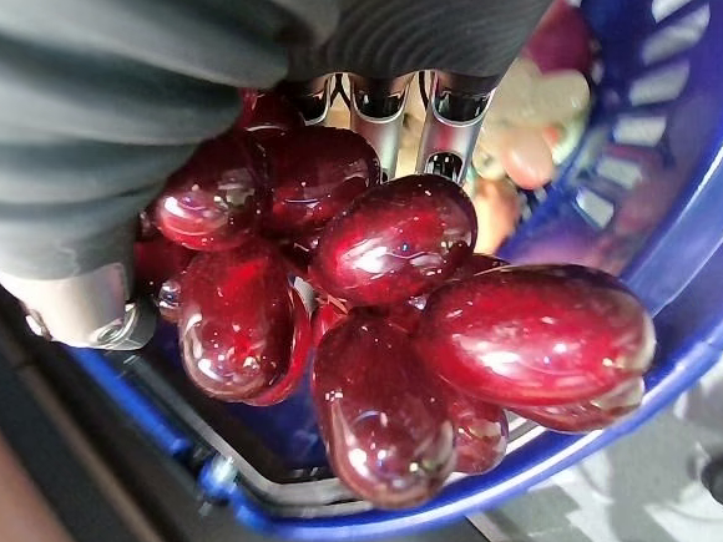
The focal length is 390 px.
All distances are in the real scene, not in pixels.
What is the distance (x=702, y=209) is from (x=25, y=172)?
0.145m

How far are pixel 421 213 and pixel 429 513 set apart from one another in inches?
4.94

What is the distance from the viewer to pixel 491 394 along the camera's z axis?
0.064 m

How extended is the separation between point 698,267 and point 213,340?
0.122 metres

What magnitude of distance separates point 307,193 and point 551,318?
0.157 feet

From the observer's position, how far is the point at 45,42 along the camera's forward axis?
3.9 centimetres

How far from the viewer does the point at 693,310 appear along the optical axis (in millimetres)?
108

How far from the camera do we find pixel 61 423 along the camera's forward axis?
0.547 feet

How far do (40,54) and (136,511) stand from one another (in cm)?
18.7

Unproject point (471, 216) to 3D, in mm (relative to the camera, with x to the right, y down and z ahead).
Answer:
(19, -9, 69)

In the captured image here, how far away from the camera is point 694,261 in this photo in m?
0.111

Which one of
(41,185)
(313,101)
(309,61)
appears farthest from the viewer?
(313,101)

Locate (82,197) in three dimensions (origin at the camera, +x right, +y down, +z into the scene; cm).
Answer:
(-3.7, -1.0, 5.1)

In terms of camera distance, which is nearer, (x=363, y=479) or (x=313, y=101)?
(x=363, y=479)

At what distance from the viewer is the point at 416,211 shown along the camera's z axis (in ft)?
0.210

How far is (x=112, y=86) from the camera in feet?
0.146

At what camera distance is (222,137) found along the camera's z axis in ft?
0.213

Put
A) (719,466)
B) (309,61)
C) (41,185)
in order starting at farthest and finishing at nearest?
(719,466), (309,61), (41,185)

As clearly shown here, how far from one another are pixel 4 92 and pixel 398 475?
70mm

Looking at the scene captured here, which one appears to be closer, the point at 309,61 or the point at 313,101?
the point at 309,61

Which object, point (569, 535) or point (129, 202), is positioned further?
point (569, 535)

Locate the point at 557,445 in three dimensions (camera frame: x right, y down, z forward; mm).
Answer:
(58, 52, 121)

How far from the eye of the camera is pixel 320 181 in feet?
0.257
